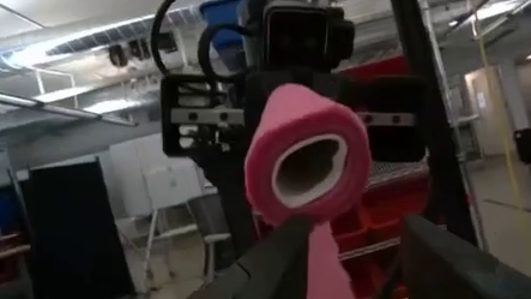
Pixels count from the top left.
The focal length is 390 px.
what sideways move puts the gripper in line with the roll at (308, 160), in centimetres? 1.4 centimetres to the left
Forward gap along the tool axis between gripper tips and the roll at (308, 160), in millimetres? 16 millimetres
